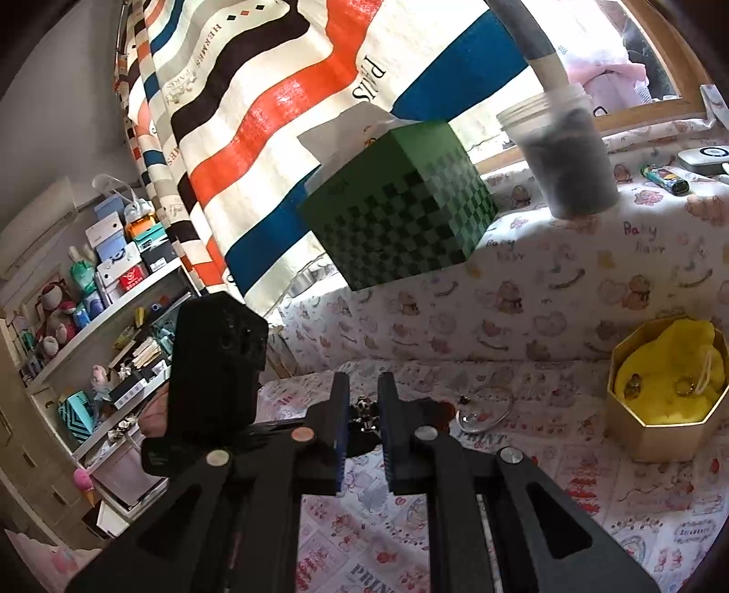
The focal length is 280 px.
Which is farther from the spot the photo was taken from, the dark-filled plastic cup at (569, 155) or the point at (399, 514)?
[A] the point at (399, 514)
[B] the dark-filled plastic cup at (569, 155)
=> [A] the point at (399, 514)
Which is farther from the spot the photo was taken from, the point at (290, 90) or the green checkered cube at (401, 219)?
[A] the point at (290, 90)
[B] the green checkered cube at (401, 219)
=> [A] the point at (290, 90)
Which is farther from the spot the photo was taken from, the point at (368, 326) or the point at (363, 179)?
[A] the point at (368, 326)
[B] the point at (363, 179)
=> [A] the point at (368, 326)
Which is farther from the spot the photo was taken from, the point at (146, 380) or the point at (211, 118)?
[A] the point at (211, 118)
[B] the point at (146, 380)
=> [B] the point at (146, 380)
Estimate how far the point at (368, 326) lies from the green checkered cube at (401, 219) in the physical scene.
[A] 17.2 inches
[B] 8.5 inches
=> [B] 8.5 inches
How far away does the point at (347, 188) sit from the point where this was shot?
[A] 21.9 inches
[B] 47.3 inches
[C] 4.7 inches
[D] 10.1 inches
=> [D] 10.1 inches
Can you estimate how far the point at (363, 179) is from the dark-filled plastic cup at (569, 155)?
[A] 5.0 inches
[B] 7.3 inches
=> [B] 7.3 inches
